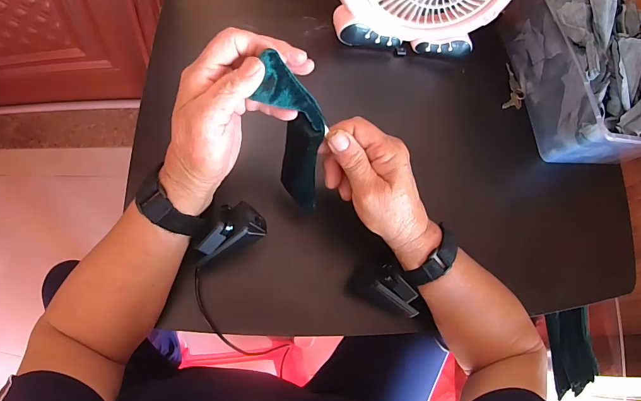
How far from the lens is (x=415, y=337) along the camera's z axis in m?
0.437

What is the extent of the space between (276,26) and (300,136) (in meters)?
0.216

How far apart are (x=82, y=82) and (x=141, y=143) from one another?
865 mm

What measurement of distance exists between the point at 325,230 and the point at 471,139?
266 mm

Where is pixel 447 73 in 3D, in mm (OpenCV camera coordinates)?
(194, -182, 534)

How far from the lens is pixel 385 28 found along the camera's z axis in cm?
45.8

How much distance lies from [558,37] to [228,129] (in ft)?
1.518

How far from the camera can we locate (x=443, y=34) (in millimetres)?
476

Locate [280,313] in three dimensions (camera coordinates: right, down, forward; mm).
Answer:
(-39, 117, 390)

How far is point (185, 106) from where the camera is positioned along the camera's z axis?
241mm

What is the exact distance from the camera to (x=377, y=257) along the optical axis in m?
0.424

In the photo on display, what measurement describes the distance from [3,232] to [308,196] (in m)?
1.105

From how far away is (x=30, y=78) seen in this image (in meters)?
0.901

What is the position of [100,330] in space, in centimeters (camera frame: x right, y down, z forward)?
(-17.4, 11.0, 26.6)

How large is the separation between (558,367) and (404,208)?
60.7 cm

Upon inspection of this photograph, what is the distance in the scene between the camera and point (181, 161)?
0.260 meters

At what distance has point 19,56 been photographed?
78.9cm

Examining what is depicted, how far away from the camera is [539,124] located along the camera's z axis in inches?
20.24
